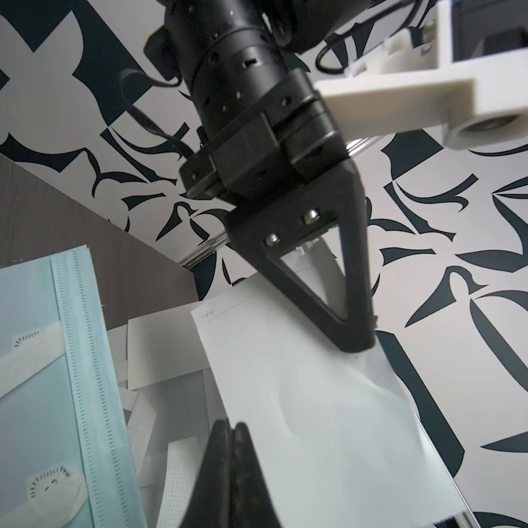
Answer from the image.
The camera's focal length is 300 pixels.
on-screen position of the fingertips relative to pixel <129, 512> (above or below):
above
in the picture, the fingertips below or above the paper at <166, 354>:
below
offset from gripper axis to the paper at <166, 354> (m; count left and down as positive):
[0.092, 0.161]
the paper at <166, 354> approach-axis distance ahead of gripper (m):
0.213
